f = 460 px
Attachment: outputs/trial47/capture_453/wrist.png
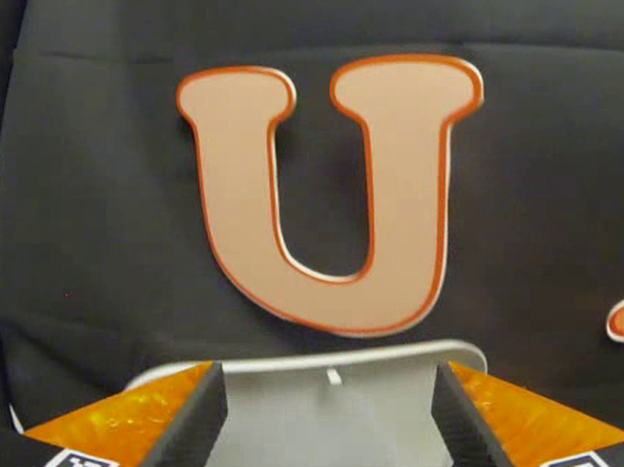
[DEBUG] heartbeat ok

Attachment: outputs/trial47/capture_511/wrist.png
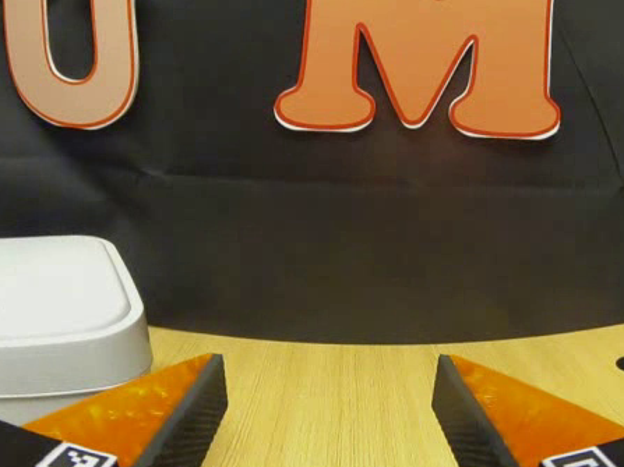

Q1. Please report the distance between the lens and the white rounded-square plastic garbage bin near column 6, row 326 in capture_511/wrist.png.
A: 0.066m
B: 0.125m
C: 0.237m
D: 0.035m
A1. C

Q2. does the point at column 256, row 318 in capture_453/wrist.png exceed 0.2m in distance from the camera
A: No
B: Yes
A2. B

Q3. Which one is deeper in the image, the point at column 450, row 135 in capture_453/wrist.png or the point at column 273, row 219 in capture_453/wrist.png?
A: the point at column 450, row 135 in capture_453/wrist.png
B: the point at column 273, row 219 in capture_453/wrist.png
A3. B

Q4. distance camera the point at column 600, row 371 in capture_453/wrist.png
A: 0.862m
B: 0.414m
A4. B

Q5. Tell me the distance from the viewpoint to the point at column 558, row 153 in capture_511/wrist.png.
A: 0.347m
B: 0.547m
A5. B

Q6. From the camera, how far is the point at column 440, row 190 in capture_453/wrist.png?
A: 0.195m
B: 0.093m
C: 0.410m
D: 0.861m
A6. C

